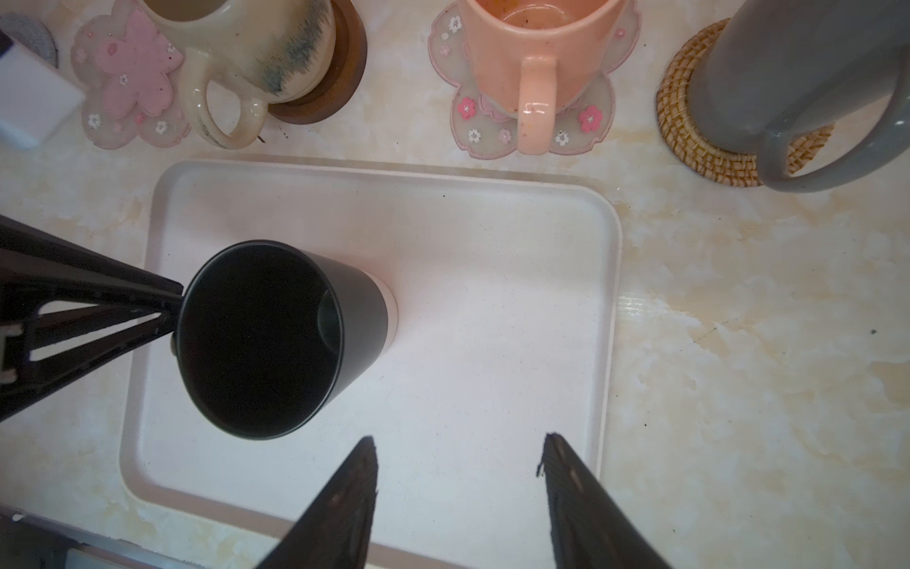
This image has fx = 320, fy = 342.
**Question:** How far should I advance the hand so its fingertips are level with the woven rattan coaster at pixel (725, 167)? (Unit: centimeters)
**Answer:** 15.5 centimeters

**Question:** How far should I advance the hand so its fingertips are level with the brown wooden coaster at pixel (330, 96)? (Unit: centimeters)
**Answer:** 22.3 centimeters

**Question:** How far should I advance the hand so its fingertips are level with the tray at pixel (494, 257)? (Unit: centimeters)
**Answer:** 15.3 centimeters

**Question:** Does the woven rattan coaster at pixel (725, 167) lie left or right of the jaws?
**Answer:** right

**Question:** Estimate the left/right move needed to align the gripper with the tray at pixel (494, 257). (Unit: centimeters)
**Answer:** right: 2.9 centimeters

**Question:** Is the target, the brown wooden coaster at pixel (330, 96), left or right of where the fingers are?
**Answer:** left

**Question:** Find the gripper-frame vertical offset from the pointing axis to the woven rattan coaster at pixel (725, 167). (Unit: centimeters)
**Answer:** up: 5.1 centimeters

